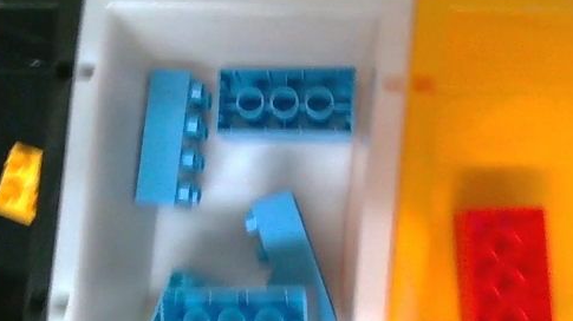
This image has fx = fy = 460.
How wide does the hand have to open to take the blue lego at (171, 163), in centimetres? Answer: Just about 2.8 centimetres.
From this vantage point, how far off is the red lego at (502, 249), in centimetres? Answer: Roughly 19.5 centimetres from the viewpoint.
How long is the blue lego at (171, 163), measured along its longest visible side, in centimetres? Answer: Best guess, 6.3 centimetres.
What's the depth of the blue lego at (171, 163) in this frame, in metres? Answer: The blue lego at (171, 163) sits about 0.212 metres away.
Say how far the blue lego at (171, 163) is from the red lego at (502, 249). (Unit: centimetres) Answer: Roughly 14.9 centimetres.
